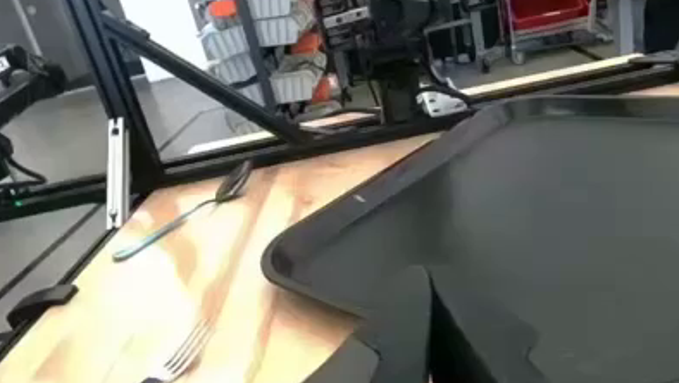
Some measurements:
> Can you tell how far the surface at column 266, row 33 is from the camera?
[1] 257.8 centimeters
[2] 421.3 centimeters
1
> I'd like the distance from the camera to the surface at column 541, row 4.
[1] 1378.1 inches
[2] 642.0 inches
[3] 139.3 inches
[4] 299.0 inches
3
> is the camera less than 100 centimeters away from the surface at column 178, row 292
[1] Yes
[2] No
1
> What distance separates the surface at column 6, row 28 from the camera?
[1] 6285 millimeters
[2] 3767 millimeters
2
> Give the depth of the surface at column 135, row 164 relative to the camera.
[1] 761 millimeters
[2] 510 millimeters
1
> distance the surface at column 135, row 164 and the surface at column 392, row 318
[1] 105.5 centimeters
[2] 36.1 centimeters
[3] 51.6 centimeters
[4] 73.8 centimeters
4
